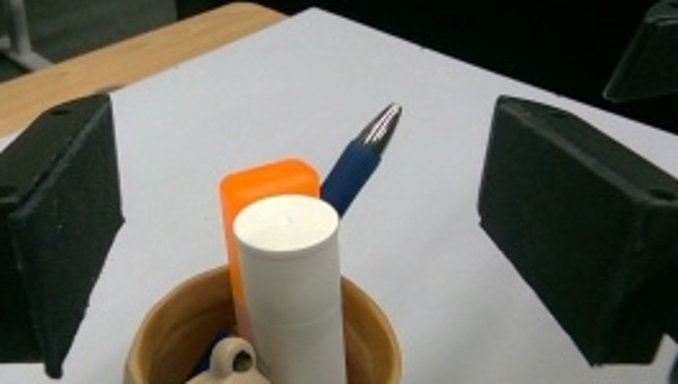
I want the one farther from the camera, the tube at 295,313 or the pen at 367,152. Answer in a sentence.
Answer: The pen, it's more distant.
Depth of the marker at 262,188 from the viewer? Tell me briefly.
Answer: Around 14.4 centimeters.
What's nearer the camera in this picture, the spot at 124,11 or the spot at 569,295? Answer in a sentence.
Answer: The spot at 569,295 is the nearer one.
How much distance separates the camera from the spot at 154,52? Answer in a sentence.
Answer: The spot at 154,52 sits about 48.5 centimeters away.
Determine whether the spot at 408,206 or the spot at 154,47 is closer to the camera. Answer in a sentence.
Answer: The spot at 408,206 is nearer the lens.
